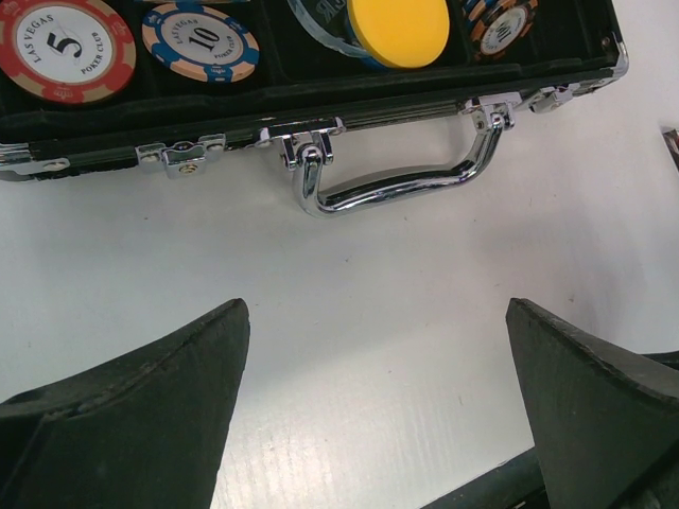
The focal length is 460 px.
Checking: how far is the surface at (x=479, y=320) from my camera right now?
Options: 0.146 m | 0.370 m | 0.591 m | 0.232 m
0.232 m
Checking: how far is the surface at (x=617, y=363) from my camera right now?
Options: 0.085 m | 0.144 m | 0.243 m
0.085 m
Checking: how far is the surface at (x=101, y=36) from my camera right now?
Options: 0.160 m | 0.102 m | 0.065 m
0.160 m
